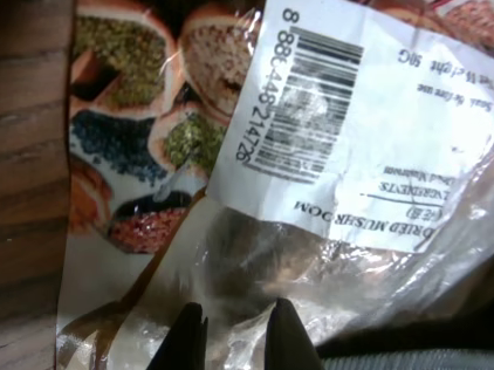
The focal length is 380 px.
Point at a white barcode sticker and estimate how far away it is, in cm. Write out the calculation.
Position in the image: (363, 130)
Opposite edges: (328, 236), (395, 20)
Apparent size = sqrt((395 - 328)^2 + (236 - 20)^2) = 226 px
True size ≈ 4.0 cm
Depth = focal length * true size / apparent size = 380 * 4.0 / 226 = 6.7 cm
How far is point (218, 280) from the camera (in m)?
0.087
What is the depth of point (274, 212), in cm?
7.1
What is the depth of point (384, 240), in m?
0.080
